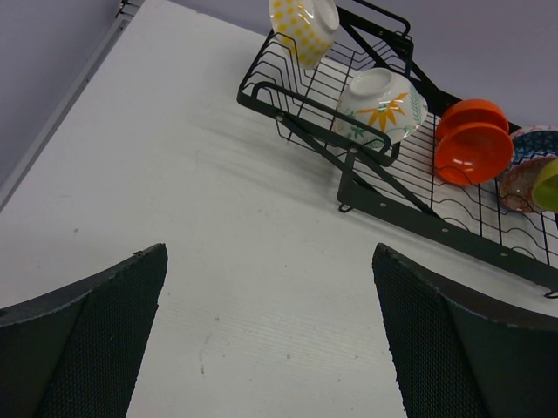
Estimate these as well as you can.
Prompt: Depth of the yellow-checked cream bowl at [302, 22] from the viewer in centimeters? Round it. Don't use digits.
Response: Forty-three centimetres.

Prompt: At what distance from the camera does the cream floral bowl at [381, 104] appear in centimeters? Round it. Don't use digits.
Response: Thirty-nine centimetres.

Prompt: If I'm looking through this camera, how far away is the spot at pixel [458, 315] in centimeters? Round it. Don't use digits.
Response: Eight centimetres.

